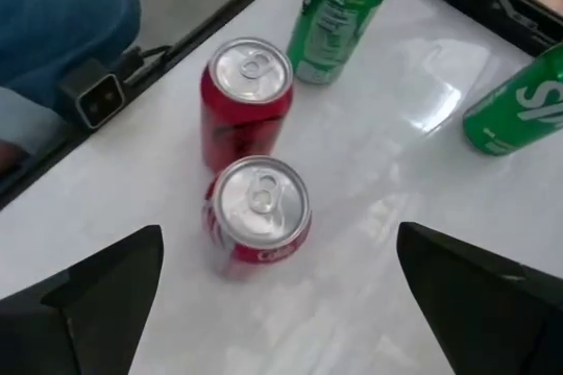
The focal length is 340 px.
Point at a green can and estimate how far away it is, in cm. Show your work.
Pixel: (532, 107)
Opposite edges: (516, 75), (553, 132)
Size in the image = sqrt((553 - 516)^2 + (132 - 75)^2) = 68 px
True size ≈ 6.0 cm
Distance from the camera = focal length * true size / size in the image = 340 * 6.0 / 68 = 30.0 cm
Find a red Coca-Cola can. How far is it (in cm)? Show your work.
Pixel: (246, 76)
Opposite edges: (202, 104), (290, 104)
Size in the image = 290 - 202 = 88 px
True size ≈ 5.7 cm
Distance from the camera = focal length * true size / size in the image = 340 * 5.7 / 88 = 22.0 cm
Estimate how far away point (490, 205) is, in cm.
34.4
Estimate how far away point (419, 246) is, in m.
0.093
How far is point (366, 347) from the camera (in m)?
0.278
